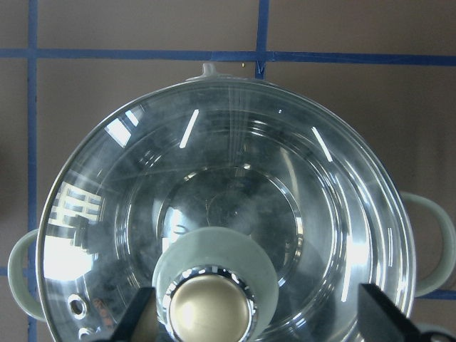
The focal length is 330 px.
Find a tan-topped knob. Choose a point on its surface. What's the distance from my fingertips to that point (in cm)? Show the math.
Where the fingertips would meet: at (254, 292), depth ≈ 16.0 cm
Tan-topped knob: at (208, 308), depth ≈ 15.2 cm
Ahead = object depth - fingertip depth = 15.2 - 16.0 = -0.8 cm
Right of the fingertips ≈ -2.2 cm
Down from the fingertips ≈ 0.5 cm
Straight-line distance = sqrt(ahead^2 + right^2 + down^2) = sqrt((-0.8)^2 + (-2.2)^2 + 0.5^2) = 2.4 cm
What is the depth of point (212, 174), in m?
0.266
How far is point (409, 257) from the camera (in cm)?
20.2
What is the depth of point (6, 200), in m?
0.356
